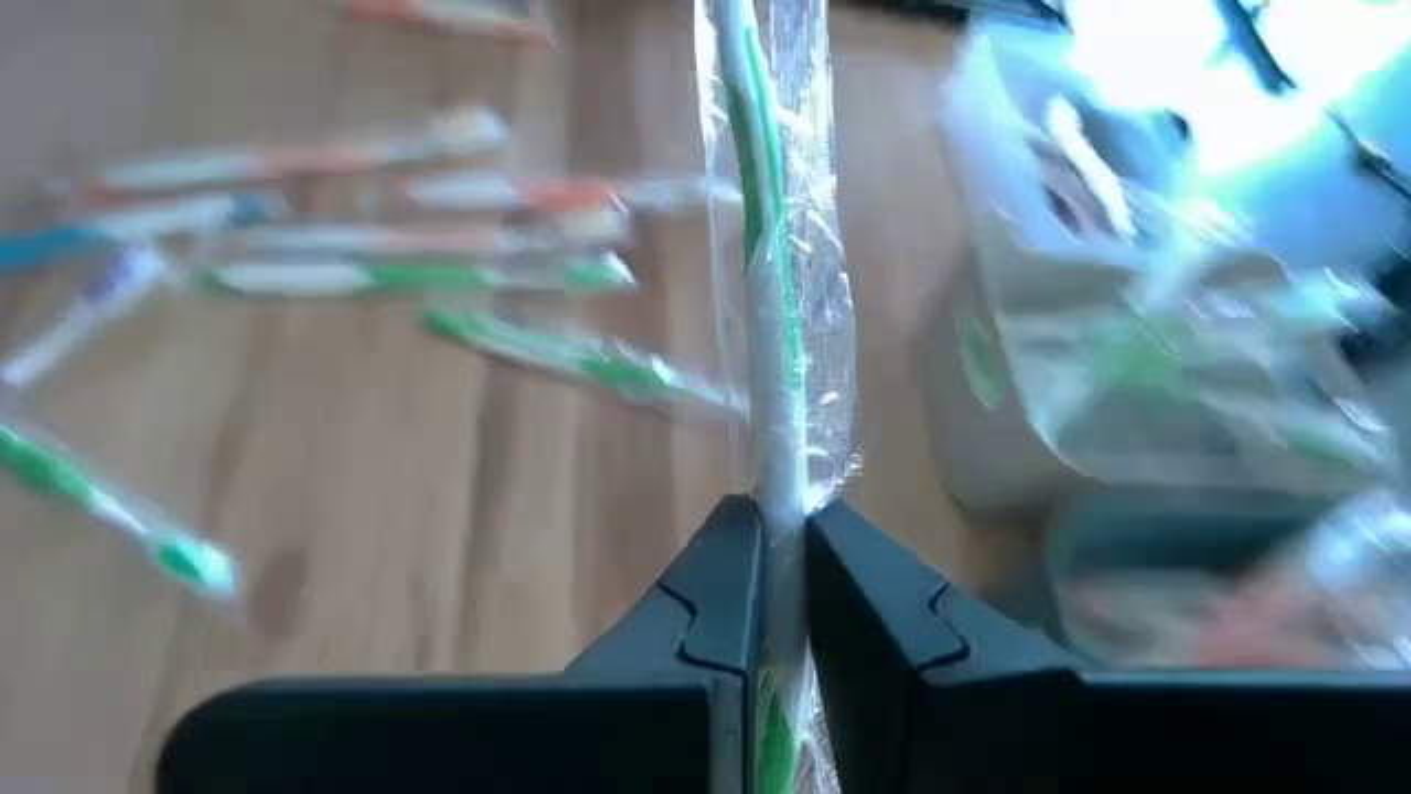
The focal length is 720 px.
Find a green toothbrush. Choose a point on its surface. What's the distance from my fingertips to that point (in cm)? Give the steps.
Where the fingertips would meet: at (788, 518), depth ~ 10.9 cm
Green toothbrush: at (404, 274), depth ~ 33.7 cm
Forward = object depth - fingertip depth = 33.7 - 10.9 = 22.8 cm
Right of the fingertips ~ -15.9 cm
Down from the fingertips ~ -7.6 cm
Straight-line distance = sqrt(forward**2 + right**2 + down**2) = sqrt(22.8**2 + (-15.9)**2 + (-7.6)**2) = 28.8 cm
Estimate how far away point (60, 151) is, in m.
0.324
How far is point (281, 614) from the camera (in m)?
0.260
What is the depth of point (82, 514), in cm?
25.9
